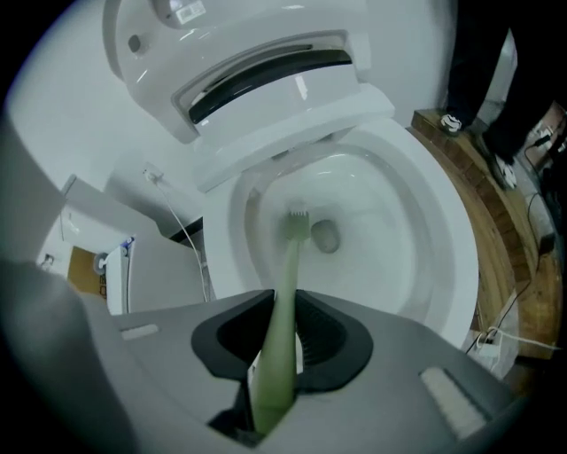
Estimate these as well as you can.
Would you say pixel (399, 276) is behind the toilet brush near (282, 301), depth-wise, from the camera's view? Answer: Yes
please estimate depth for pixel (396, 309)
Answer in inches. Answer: Roughly 5.9 inches
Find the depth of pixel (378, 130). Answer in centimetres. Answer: Roughly 17.4 centimetres
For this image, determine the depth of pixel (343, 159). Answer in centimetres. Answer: Roughly 27.6 centimetres
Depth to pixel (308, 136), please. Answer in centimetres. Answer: Roughly 19.3 centimetres
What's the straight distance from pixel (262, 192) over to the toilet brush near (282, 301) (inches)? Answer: Roughly 9.9 inches
